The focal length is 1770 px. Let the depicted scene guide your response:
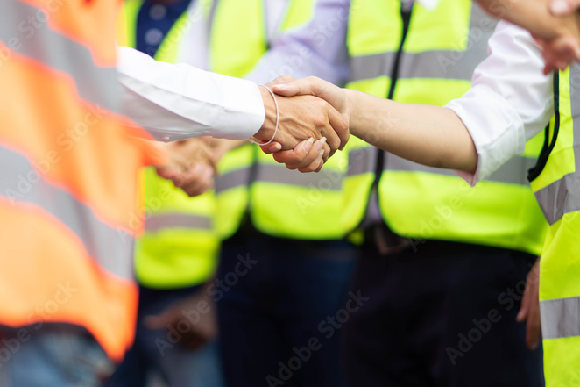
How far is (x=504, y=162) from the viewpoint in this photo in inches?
145

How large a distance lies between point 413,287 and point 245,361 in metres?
1.64

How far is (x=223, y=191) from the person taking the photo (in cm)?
597

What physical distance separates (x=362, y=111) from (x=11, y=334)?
164 centimetres

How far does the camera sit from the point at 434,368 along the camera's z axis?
14.0ft

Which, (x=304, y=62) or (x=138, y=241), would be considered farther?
(x=138, y=241)

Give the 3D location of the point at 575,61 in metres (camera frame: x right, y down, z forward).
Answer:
(0.46, -0.21, 2.84)

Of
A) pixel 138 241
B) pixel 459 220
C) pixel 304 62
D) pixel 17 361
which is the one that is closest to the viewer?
pixel 17 361

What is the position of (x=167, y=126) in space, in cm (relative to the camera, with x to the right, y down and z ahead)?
(-24, -13, 350)

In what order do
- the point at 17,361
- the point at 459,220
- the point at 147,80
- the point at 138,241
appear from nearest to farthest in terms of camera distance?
the point at 17,361 → the point at 147,80 → the point at 459,220 → the point at 138,241

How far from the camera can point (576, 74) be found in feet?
10.7

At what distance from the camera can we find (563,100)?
3.31m

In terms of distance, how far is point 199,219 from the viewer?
634 centimetres

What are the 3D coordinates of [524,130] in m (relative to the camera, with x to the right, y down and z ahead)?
(0.47, -0.13, 3.55)

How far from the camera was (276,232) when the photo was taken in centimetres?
565

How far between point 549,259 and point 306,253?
2.35m

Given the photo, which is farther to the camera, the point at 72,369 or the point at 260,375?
the point at 260,375

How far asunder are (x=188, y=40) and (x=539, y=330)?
9.27 feet

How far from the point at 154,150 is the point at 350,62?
0.69 meters

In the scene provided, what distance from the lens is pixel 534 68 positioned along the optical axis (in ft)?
11.4

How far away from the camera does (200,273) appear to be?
6.37 m

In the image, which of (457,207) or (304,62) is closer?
(457,207)

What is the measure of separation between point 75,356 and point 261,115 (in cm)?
148
